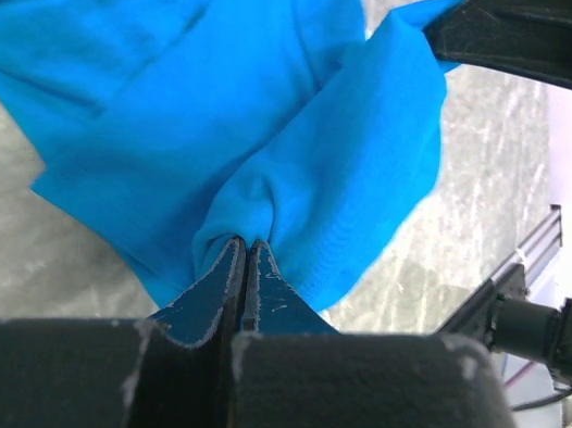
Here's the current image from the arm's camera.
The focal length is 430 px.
From the viewpoint of this photo, the spot at (569, 418) is 83 cm away.
Taking depth into account, the spot at (509, 46) and the spot at (140, 168) are 17 cm apart.
In the real scene, the spot at (569, 418) and the spot at (348, 233) are separated by 92 cm, point to point.
